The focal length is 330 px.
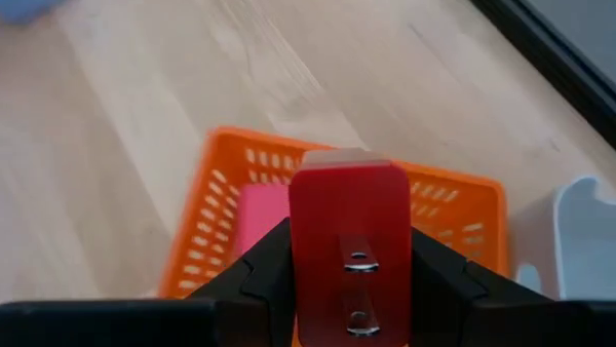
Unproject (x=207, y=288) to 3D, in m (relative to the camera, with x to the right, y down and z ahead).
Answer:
(-0.019, 0.022, 0.062)

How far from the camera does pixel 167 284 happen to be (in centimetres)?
14.3

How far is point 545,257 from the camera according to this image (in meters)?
0.14

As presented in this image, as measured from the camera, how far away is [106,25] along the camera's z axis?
0.812 feet

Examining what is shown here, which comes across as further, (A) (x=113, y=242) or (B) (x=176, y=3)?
(B) (x=176, y=3)

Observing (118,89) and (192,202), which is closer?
(192,202)

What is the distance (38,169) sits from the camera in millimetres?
209

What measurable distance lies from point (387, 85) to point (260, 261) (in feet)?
0.67

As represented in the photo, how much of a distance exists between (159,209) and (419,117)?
0.612 feet

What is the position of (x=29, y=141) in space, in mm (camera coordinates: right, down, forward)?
(-181, -21, 215)

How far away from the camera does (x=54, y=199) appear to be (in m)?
0.20

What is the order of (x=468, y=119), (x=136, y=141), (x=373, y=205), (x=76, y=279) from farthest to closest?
(x=468, y=119) > (x=136, y=141) > (x=76, y=279) > (x=373, y=205)

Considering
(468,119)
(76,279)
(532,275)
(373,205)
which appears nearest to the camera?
(373,205)

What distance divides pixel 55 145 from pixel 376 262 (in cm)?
23.2

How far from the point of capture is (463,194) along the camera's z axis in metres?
0.17

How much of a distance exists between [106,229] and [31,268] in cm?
4.4

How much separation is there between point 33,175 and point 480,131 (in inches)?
11.83

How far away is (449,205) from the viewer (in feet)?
0.61

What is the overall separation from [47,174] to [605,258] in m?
0.36

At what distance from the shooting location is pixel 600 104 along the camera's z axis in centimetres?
23.9

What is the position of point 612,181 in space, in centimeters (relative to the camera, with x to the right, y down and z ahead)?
(21.6, 0.6, 23.3)

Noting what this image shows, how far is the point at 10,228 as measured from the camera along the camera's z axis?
0.20m

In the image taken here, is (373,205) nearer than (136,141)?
Yes
